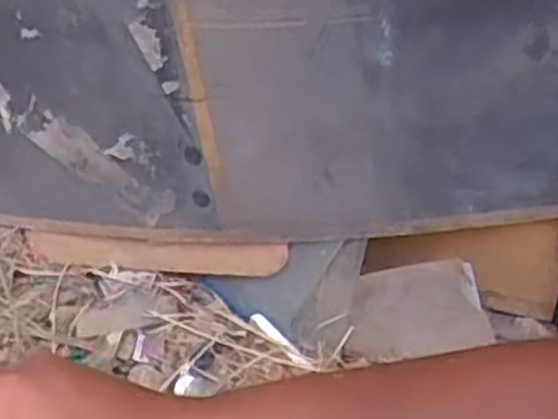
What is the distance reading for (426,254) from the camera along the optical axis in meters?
1.070

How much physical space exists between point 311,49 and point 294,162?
146mm

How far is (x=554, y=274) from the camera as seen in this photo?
3.747ft

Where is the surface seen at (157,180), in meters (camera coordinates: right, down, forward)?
(-0.166, -0.040, 1.088)

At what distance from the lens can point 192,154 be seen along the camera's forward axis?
1038 mm

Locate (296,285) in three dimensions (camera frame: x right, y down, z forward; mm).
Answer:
(24, 105, 1101)

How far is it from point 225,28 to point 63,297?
47.1 cm

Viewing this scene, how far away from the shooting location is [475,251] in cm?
111.8

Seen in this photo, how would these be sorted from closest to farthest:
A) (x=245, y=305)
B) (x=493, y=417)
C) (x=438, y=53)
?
(x=493, y=417) < (x=438, y=53) < (x=245, y=305)

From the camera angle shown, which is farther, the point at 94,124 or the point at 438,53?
the point at 94,124

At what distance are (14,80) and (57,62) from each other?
0.092 meters

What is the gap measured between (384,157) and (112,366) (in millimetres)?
463

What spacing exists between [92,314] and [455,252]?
1.714 ft

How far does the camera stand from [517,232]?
1102 millimetres

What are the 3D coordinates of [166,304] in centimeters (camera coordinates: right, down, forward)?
(-16.2, 13.6, 114.9)

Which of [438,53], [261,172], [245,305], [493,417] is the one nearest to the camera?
[493,417]

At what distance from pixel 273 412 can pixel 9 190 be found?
100.1cm

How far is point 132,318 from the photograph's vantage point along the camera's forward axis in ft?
3.711

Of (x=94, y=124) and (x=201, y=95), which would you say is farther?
(x=94, y=124)

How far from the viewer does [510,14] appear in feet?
2.972

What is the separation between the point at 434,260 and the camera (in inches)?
42.25

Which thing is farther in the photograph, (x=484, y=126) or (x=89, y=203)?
(x=89, y=203)

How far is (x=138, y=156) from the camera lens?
1074 mm
